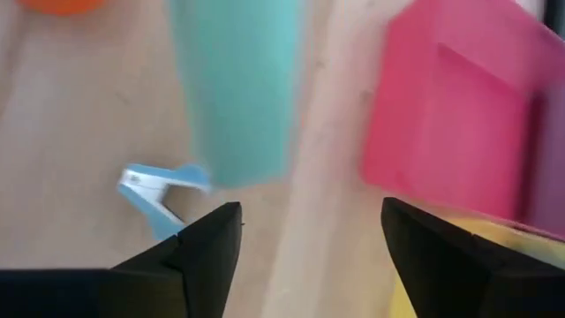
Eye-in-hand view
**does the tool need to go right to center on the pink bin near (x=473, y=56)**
Yes

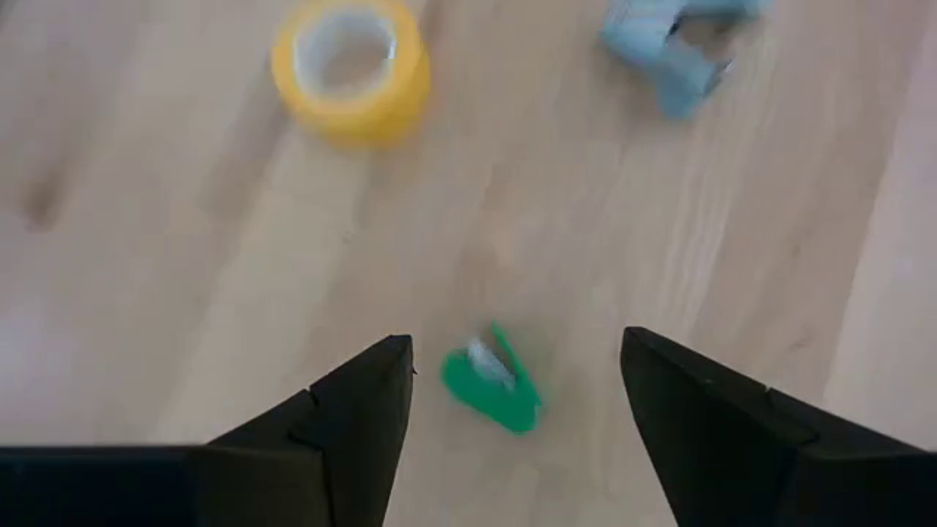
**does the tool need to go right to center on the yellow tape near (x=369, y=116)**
No

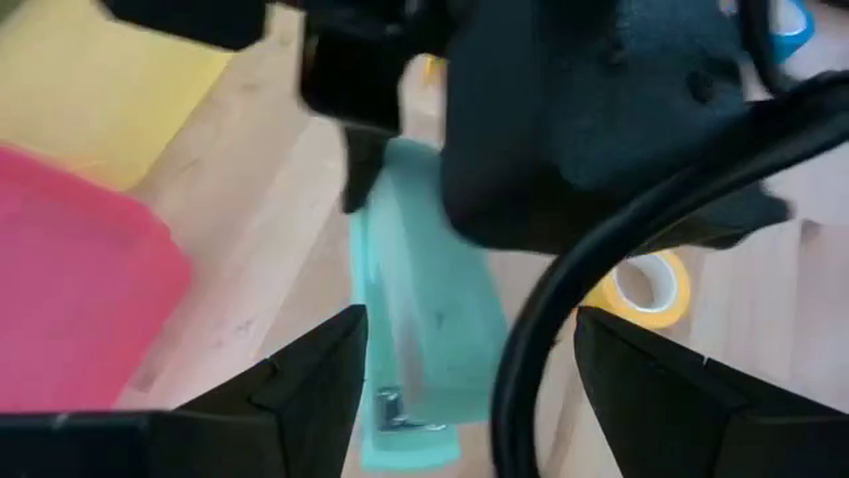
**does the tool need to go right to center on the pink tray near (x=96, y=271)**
No

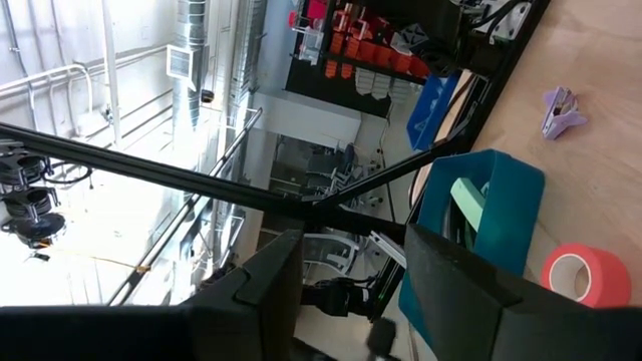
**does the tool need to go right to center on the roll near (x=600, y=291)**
Yes

